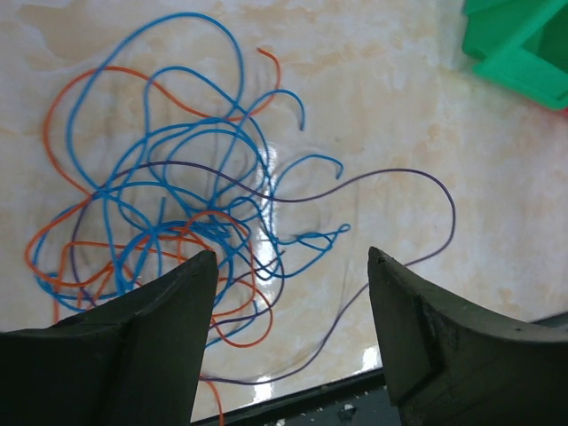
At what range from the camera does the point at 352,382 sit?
0.30 m

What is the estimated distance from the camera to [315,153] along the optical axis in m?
0.24

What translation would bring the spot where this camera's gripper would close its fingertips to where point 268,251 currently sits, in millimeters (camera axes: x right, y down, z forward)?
(-15, 7, 92)

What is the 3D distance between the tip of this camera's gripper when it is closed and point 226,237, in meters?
0.09

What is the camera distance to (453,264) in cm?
33.0

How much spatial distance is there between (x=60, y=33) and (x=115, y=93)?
0.117ft

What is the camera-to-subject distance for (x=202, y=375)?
0.23 meters

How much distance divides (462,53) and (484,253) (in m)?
0.19

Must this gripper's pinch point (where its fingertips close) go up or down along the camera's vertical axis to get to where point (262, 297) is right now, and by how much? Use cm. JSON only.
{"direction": "down", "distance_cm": 4.0}

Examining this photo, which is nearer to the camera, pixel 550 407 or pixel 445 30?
pixel 550 407

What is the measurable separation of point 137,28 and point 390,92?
18.0 centimetres

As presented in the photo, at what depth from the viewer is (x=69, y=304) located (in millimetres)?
192

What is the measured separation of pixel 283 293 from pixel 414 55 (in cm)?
20.9

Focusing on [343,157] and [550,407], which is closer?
[550,407]

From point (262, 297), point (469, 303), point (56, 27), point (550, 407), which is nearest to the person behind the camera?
point (550, 407)

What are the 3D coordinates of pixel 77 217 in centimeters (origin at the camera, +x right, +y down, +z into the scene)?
(-11.5, 0.2, 18.8)

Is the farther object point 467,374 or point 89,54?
point 89,54

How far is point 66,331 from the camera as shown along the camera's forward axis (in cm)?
6.2

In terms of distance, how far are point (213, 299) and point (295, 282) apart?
0.390 ft

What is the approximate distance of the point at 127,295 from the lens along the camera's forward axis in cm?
9.4

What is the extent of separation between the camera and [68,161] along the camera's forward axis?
0.18 m

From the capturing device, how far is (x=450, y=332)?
2.79 inches

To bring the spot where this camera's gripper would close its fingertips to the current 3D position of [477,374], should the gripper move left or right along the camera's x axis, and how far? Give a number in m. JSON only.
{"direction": "right", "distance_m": 0.032}

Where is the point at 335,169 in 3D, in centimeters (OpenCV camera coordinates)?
(3.5, -3.3, 25.5)

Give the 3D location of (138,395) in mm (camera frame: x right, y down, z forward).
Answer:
(-33, 40, 76)

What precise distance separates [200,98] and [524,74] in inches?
10.12

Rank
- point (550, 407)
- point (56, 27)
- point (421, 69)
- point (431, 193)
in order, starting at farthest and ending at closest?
point (431, 193)
point (421, 69)
point (56, 27)
point (550, 407)
